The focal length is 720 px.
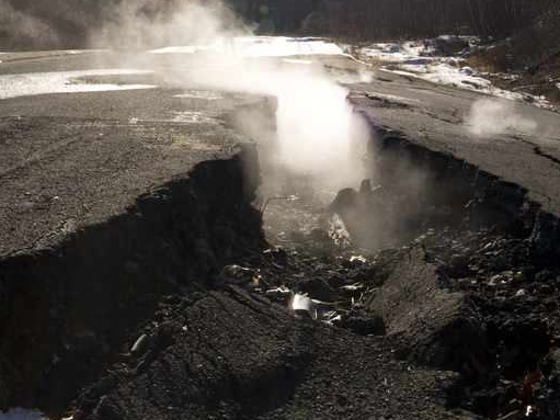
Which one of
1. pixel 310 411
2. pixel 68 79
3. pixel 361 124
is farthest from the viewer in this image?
pixel 68 79

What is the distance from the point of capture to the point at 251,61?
19.7 metres

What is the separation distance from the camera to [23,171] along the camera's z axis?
190 inches

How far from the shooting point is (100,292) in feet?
11.4

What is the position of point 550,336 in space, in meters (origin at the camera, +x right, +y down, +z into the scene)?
(1.31, 0.61, 3.55)

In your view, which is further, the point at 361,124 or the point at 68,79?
the point at 68,79

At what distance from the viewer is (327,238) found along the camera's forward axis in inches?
244

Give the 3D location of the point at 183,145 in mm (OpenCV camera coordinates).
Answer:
(-795, -536, 5932)

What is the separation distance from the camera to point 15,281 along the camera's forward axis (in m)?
3.17

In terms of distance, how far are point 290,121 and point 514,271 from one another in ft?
22.1

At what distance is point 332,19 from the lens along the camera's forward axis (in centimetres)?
6440

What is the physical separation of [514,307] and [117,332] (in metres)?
2.08

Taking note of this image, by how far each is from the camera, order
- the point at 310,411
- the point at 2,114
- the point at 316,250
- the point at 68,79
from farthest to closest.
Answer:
the point at 68,79
the point at 2,114
the point at 316,250
the point at 310,411

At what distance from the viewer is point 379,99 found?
11792mm

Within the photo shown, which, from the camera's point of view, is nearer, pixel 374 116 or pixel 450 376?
pixel 450 376

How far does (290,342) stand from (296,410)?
0.42m

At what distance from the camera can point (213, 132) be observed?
6.68m

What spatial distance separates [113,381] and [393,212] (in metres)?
3.95

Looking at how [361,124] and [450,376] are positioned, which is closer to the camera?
[450,376]

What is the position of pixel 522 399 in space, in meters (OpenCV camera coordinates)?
(1.04, 0.81, 3.17)

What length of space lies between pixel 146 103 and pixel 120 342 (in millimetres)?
5549

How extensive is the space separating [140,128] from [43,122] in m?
0.98

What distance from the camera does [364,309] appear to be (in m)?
4.10
